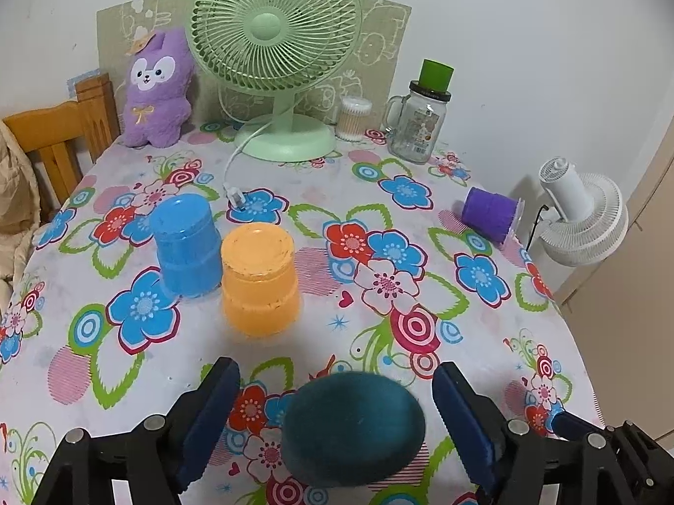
Query: Tap the green desk fan on its right side, camera view. Does the green desk fan end up farther or closer, relative to the blue cup seen at [183, 227]?
Result: closer
Query: As the camera sees it, on which side, left or right, is the green desk fan free to be touched without a sideways swipe also catching the blue cup seen at [183, 227]?
Result: right
